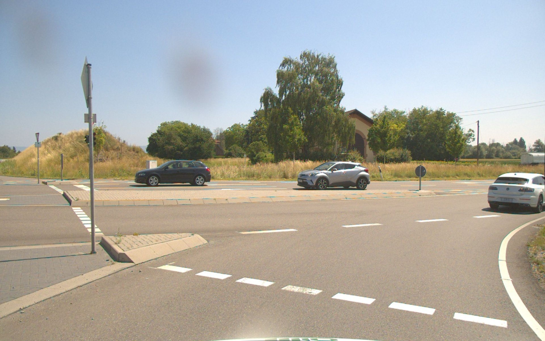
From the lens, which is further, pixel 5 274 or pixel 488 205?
pixel 488 205

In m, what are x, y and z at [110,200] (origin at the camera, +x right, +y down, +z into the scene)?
(-5.75, 1.09, 15.81)

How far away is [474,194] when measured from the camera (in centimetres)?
2436

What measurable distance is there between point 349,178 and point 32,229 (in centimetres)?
1813

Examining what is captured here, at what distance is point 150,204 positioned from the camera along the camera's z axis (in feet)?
53.1

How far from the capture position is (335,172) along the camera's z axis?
83.1 feet

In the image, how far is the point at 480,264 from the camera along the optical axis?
7842 millimetres

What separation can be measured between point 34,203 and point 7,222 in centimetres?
495

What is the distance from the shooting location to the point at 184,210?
14.7 metres

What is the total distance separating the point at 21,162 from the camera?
205ft

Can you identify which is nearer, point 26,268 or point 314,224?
point 26,268

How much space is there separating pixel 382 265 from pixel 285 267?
1.69 meters

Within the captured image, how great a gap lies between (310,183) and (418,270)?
712 inches

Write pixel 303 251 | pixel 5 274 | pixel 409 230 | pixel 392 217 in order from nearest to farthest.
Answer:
1. pixel 5 274
2. pixel 303 251
3. pixel 409 230
4. pixel 392 217

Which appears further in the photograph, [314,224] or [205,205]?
[205,205]

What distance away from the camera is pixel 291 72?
62.5 metres

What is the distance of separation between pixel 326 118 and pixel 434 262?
53.5 m

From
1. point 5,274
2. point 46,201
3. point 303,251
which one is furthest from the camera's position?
point 46,201

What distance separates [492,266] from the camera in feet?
25.3

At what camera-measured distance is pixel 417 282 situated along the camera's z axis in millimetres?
6267

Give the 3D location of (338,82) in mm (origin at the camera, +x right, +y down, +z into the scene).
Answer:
(8642, -11332, 64282)

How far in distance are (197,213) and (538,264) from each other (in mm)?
9159

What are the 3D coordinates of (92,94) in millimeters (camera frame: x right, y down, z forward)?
(-3012, -1142, 7466)
